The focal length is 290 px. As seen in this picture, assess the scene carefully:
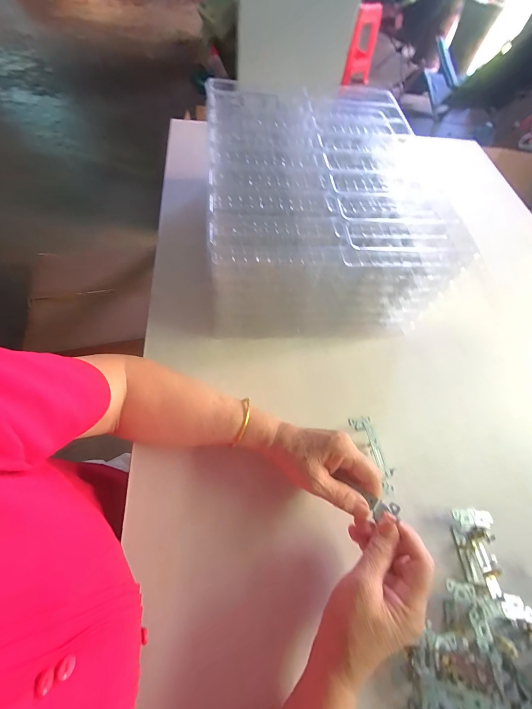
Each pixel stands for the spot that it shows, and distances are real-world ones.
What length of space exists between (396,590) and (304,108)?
0.682 m

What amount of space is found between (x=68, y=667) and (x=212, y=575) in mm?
167

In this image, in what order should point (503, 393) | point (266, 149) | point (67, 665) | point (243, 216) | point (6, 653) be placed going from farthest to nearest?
point (503, 393) → point (266, 149) → point (243, 216) → point (67, 665) → point (6, 653)

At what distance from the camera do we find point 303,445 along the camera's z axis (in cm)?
32.7

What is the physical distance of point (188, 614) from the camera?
0.315 metres

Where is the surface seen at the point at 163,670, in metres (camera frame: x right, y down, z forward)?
(-0.103, 0.316, 0.291)

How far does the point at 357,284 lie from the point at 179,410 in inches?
11.55

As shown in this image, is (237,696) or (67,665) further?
(237,696)

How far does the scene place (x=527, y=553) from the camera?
0.380m

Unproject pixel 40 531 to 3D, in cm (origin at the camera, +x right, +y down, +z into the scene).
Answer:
(-15.4, 12.0, 19.8)

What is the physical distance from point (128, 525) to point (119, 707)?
0.163 meters

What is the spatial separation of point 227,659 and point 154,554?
0.128 m

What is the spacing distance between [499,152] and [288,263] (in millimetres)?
2185

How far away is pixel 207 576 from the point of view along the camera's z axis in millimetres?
335

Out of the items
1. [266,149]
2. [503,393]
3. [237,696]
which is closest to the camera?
[237,696]

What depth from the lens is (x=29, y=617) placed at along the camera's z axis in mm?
175

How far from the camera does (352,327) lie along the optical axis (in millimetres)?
486

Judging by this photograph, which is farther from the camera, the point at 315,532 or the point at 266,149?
the point at 266,149

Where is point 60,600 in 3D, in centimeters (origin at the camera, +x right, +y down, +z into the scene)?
(-13.6, 16.3, 19.3)

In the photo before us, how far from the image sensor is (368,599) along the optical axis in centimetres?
25.0

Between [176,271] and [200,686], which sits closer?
[200,686]

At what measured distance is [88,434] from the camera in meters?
0.349

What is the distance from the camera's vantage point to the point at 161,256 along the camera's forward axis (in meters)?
0.553
